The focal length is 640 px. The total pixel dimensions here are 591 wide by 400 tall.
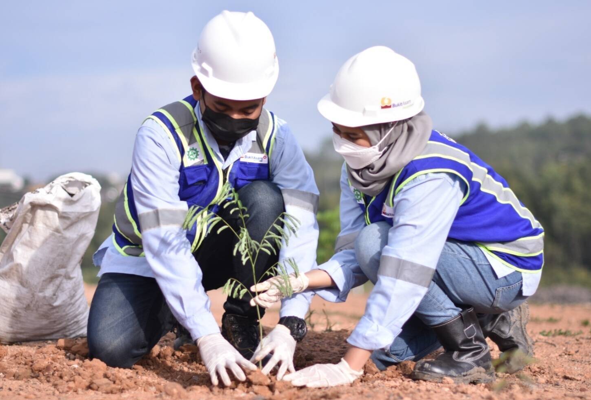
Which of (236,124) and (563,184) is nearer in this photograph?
(236,124)

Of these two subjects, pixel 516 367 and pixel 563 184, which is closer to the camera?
pixel 516 367

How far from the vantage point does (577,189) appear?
4557 cm

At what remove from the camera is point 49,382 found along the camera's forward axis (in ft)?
10.5

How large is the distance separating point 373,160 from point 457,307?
34.9 inches

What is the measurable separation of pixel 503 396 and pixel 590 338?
2594 mm

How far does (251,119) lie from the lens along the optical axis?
3.29m

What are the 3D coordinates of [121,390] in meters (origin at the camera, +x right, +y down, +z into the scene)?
(-0.81, 0.89, 2.99)

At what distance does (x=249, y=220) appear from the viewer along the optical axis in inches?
136

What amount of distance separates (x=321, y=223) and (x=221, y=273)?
20.3m

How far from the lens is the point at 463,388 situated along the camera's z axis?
2747 mm

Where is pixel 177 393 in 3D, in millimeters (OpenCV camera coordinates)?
(-508, 834, 2757)

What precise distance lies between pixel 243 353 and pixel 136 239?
87 centimetres

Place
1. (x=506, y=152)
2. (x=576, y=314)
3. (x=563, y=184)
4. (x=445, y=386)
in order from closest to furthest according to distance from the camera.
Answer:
(x=445, y=386), (x=576, y=314), (x=563, y=184), (x=506, y=152)

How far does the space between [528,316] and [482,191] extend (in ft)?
3.69

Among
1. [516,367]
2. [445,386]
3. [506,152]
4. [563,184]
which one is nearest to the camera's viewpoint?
[445,386]

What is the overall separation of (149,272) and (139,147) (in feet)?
2.49

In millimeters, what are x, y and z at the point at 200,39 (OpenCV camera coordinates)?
(-504, -849, 3363)

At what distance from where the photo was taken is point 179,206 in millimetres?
3166

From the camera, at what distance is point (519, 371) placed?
11.2 feet

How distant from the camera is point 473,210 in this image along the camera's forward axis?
10.2ft

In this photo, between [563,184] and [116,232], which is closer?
[116,232]

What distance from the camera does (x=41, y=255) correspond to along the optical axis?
4024 mm
